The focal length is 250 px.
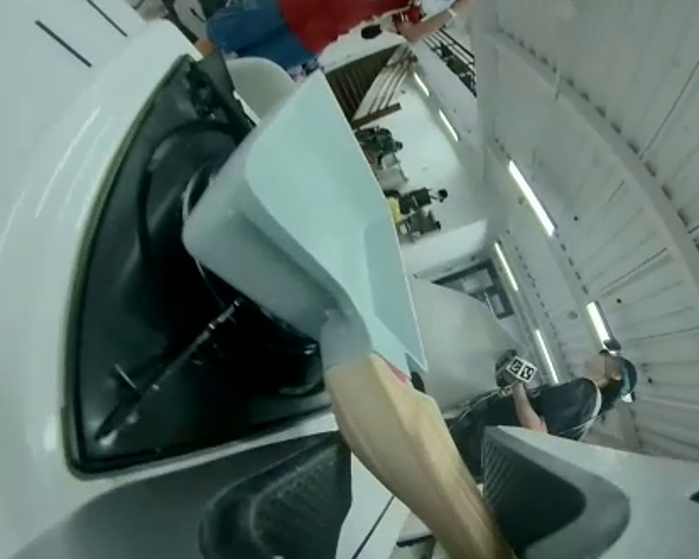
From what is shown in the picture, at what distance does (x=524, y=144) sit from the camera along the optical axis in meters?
2.914

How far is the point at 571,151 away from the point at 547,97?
26.67 inches

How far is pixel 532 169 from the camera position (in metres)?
2.965

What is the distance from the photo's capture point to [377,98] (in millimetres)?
4967

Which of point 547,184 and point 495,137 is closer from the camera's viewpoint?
point 547,184

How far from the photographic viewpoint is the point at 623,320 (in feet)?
5.905

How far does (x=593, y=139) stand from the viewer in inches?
56.02

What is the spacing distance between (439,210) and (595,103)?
3.175 meters

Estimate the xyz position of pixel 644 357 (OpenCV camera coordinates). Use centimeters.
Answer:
(309.2, 77.1, 149.4)

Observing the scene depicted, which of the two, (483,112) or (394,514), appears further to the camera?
(483,112)

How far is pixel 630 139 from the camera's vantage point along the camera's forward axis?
114.2cm

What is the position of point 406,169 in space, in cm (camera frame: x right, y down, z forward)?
(105.4, -223.2, 490.2)

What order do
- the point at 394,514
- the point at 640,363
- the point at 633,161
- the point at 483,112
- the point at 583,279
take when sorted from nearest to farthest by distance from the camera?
the point at 394,514 < the point at 633,161 < the point at 640,363 < the point at 583,279 < the point at 483,112

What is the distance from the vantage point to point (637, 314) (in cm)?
155.5

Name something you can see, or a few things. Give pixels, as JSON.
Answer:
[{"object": "wooden handle", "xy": [387, 423]}, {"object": "pale green frying pan", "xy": [314, 210]}, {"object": "black stove", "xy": [151, 311]}]

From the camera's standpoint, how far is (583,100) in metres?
1.465

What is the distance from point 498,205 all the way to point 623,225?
104.18 inches

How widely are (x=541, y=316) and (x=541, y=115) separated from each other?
3.332 m
